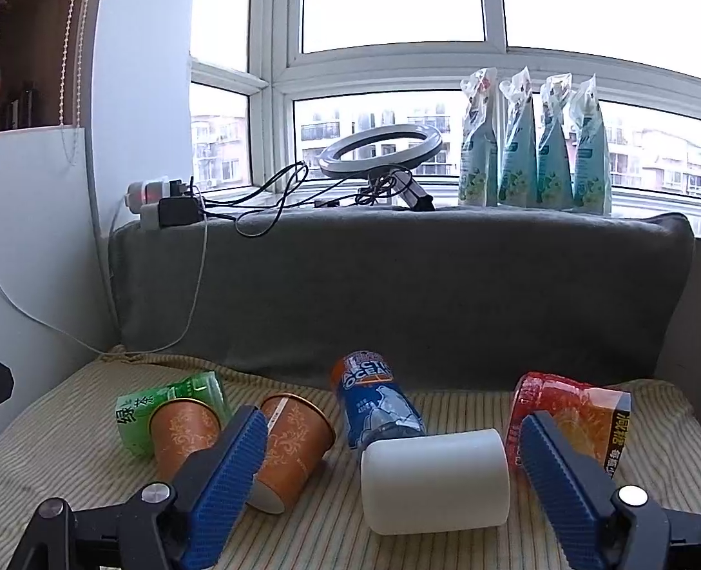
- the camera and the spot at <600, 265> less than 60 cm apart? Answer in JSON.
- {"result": true}
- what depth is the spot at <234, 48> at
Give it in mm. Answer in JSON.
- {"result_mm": 1043}
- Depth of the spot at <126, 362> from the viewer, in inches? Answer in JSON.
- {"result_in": 21.7}
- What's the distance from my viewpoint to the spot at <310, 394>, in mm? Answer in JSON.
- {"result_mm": 463}
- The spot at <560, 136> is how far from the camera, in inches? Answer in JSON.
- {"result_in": 20.4}
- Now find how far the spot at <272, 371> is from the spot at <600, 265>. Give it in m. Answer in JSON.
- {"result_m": 0.429}
